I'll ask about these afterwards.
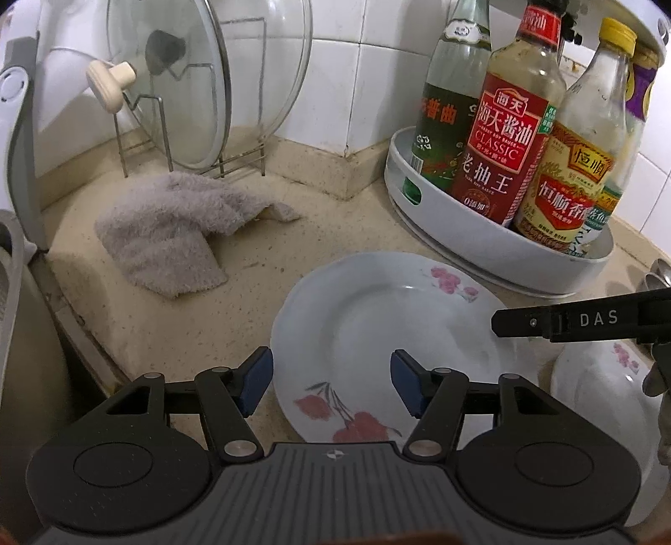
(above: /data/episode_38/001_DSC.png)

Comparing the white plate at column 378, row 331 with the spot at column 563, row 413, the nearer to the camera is the spot at column 563, row 413.
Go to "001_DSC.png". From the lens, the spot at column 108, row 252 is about 21.3 centimetres away.
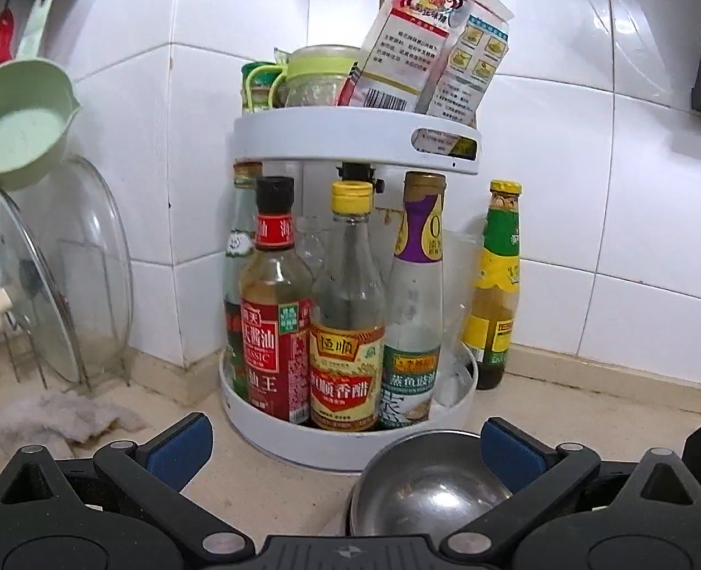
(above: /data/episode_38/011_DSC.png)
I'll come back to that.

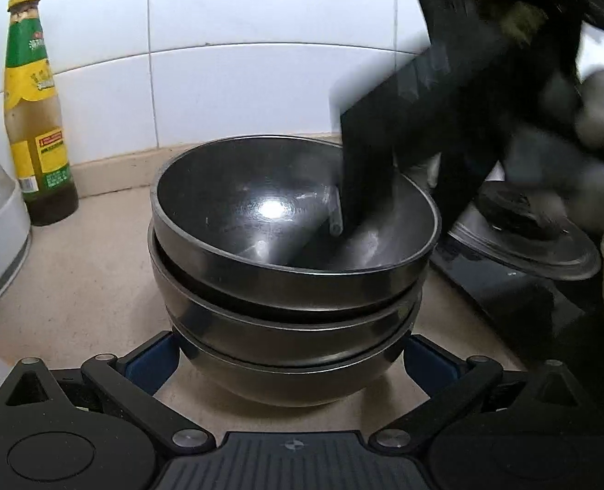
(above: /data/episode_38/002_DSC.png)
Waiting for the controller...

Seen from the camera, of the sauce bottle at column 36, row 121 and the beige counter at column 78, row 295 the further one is the sauce bottle.
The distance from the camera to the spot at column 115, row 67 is 32.7 centimetres.
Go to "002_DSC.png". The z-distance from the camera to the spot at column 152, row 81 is 35.3 centimetres.
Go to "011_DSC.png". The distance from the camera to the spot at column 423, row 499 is 21.7 centimetres.
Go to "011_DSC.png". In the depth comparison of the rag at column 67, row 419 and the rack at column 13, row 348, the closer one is the rag.
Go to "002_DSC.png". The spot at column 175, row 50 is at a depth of 34.4 centimetres.
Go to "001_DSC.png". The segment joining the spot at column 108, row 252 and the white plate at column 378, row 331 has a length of 22.6 centimetres.
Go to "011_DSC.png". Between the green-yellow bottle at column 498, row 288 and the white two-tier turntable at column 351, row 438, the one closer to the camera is the white two-tier turntable.
